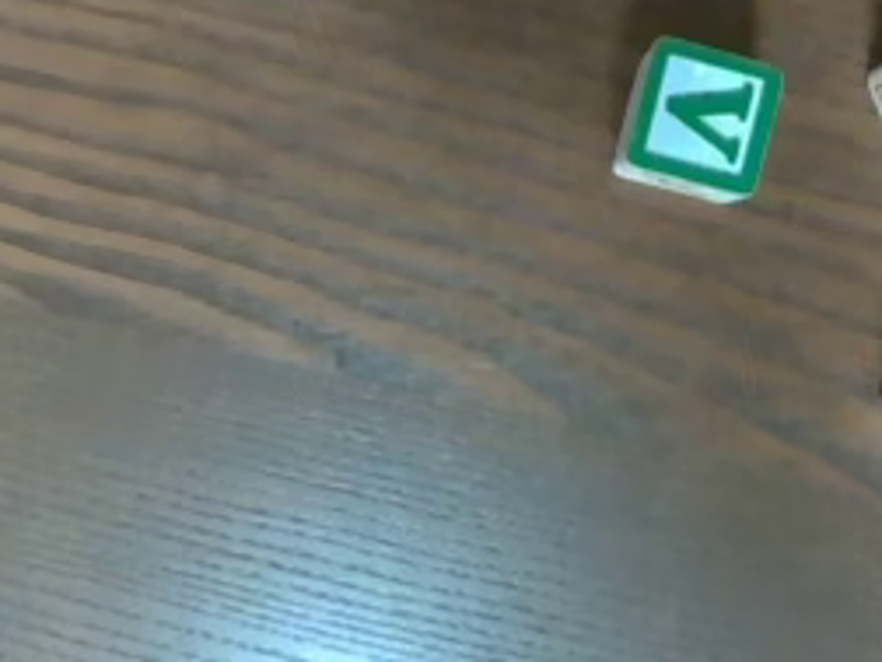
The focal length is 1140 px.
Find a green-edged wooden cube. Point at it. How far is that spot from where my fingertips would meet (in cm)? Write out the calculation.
Where the fingertips would meet: at (515, 648), depth: about 9.5 cm
Green-edged wooden cube: at (708, 96), depth: about 25.7 cm
Forward = object depth - fingertip depth = 25.7 - 9.5 = 16.2 cm
Right of the fingertips: about 4.2 cm
Down from the fingertips: about -6.7 cm
Distance = sqrt(forward^2 + right^2 + down^2) = sqrt(16.2^2 + 4.2^2 + (-6.7)^2) = 18.0 cm
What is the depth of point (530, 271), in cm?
28.6
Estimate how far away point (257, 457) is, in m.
0.284
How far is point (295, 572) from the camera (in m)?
0.283
